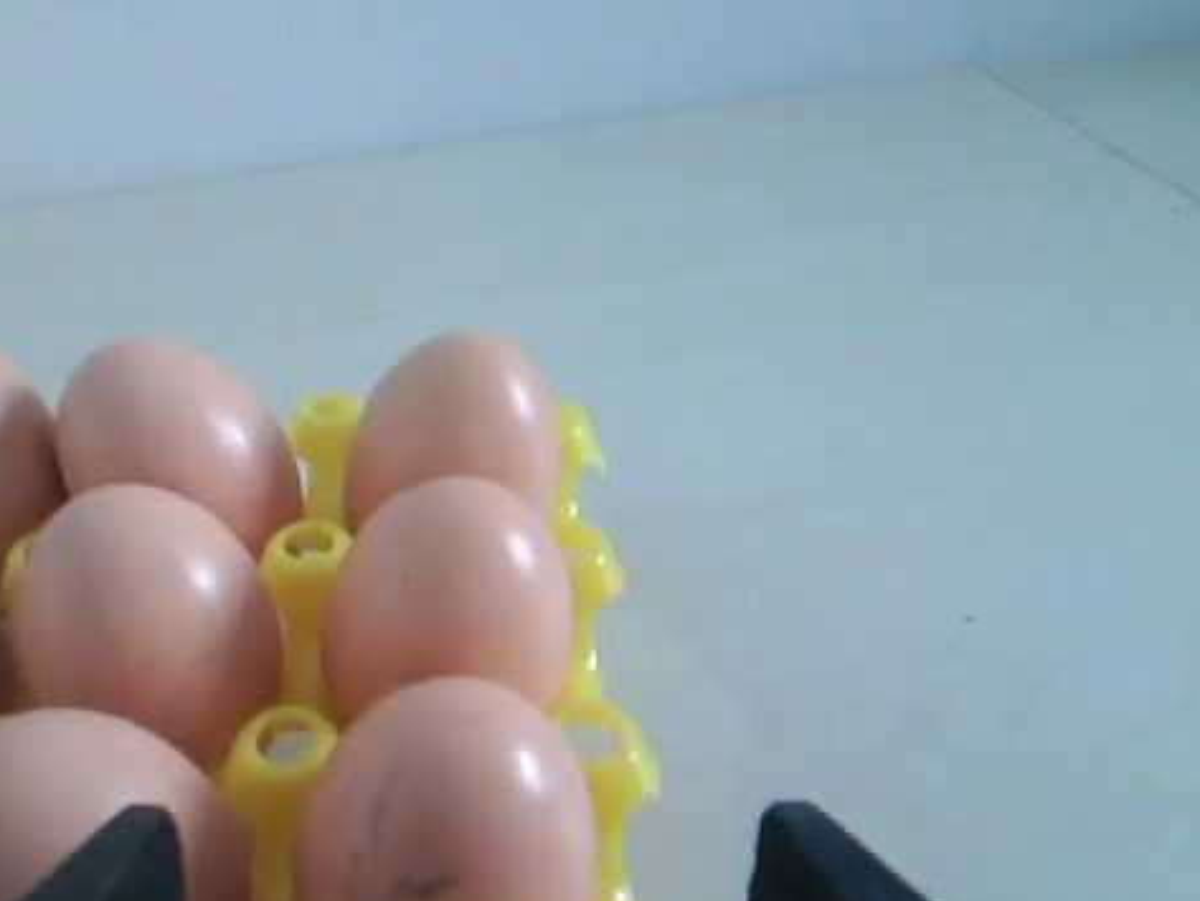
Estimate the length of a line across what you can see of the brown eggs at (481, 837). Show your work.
True size ≈ 4.2 cm
Edges: (299, 860), (596, 823)
Size in the image = sqrt((596 - 299)^2 + (860 - 823)^2) = 299 px
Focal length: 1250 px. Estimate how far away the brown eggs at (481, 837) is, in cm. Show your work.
Distance from the camera = focal length * true size / size in the image = 1250 * 4.2 / 299 = 17.6 cm
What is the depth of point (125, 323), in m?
0.390
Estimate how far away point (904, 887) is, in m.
0.096
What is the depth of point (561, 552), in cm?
21.6
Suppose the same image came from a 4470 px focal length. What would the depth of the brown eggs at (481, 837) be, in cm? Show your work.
Distance from the camera = focal length * true size / size in the image = 4470 * 4.2 / 299 = 62.8 cm
